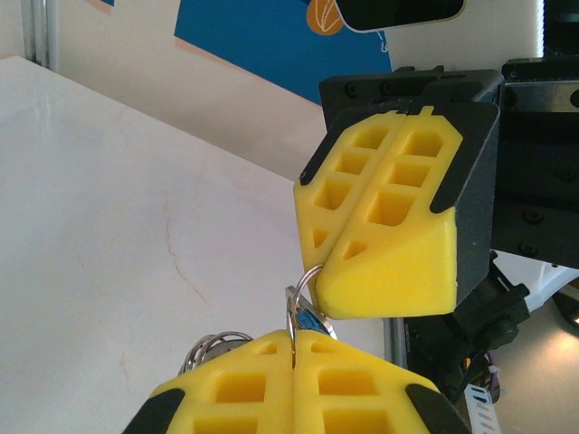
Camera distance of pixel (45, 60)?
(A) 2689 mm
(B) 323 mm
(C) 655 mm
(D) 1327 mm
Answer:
(C) 655 mm
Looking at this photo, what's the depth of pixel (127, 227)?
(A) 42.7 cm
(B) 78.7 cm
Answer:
(A) 42.7 cm
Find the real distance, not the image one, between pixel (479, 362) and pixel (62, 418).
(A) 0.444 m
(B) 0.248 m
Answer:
(A) 0.444 m
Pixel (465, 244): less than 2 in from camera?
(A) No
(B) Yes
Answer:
(A) No
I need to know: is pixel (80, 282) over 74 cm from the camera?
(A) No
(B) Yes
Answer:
(A) No
